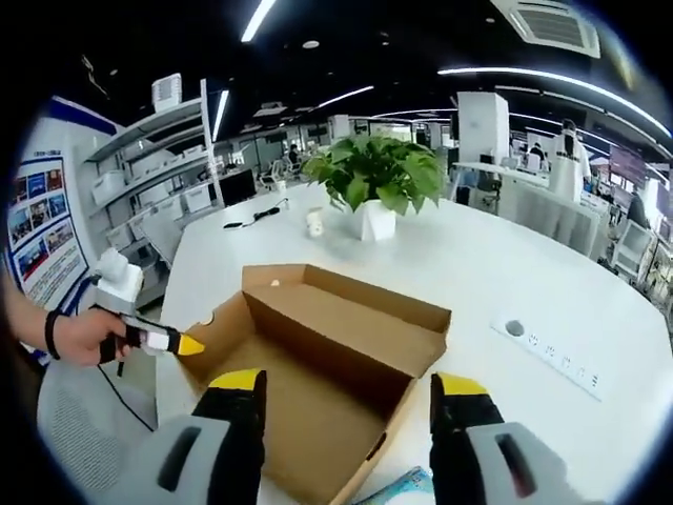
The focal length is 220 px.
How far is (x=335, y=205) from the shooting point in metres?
0.593

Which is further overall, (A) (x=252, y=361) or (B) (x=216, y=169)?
(B) (x=216, y=169)

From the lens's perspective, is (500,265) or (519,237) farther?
(519,237)

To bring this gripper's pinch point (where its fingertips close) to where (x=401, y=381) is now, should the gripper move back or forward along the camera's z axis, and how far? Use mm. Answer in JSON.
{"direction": "forward", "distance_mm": 74}

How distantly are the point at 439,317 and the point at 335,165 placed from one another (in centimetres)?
43.9

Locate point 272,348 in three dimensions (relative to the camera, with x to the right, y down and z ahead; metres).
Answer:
(-0.122, 0.126, 0.334)

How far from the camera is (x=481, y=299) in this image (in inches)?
15.10

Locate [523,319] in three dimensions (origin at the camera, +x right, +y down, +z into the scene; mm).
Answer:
(333, 90, 317)

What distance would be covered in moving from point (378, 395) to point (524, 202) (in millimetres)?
3017

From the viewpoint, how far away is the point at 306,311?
1.009ft

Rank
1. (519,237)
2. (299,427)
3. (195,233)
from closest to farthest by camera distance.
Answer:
(299,427)
(519,237)
(195,233)

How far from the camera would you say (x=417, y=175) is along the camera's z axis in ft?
1.562

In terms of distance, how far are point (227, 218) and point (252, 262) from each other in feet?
2.288

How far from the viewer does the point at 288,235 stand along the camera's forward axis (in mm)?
751

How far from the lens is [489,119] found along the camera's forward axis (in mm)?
3358

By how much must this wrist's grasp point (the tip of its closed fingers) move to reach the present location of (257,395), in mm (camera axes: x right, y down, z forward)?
(-51, -1, -46)

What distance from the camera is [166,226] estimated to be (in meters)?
0.875

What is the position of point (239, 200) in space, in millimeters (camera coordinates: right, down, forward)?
(-1240, -819, 2242)

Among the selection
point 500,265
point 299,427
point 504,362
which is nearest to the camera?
point 299,427

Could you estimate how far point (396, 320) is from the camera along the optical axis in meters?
0.348

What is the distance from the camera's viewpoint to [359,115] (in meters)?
5.297

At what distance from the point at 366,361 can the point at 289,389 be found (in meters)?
0.130

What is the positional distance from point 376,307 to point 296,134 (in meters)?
6.634

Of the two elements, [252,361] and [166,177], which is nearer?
[252,361]

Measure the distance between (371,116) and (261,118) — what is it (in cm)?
314.4

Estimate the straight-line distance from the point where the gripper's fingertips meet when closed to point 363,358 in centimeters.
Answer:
10.2

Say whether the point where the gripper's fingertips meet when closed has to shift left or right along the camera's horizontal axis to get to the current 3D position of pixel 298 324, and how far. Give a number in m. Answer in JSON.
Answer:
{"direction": "left", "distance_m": 0.073}
